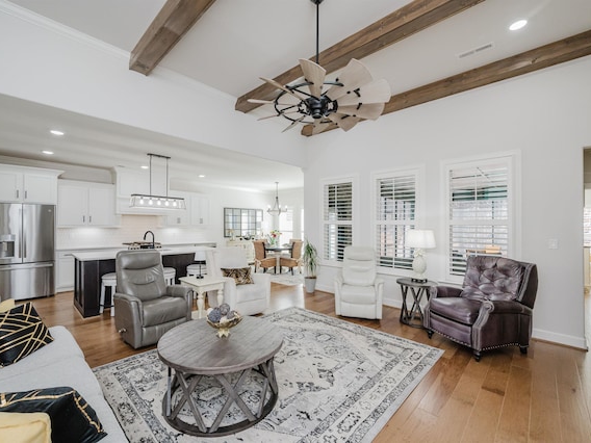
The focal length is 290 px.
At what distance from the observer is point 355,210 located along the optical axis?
17.7ft

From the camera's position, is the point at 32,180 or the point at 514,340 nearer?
the point at 514,340

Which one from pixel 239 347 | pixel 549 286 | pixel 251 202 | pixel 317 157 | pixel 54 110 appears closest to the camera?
pixel 239 347

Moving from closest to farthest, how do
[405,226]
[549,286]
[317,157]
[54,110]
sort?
[54,110] → [549,286] → [405,226] → [317,157]

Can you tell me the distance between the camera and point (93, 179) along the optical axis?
635cm

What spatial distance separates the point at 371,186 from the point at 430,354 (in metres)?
2.87

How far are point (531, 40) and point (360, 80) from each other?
8.20 feet

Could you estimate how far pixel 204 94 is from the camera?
417 cm

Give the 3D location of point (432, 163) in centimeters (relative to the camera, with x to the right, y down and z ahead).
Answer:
(207, -88, 447)

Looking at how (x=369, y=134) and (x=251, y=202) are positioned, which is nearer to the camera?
(x=369, y=134)

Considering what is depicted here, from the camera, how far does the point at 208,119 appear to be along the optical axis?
424 centimetres

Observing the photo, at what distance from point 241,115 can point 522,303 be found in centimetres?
449

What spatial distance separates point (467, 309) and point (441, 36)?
9.50 feet

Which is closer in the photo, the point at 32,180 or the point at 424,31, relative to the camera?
the point at 424,31

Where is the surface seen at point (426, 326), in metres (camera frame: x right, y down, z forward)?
(1.58, 1.27, 3.57)

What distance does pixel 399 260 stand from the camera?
4838 millimetres

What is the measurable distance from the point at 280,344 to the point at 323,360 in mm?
933

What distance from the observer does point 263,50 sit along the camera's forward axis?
129 inches

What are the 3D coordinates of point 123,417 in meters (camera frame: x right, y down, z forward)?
(-1.23, 1.39, 2.03)

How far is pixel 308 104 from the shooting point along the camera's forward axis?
243 centimetres

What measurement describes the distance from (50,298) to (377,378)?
5.87 metres

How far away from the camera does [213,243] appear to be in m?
9.06

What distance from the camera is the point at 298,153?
19.4 ft
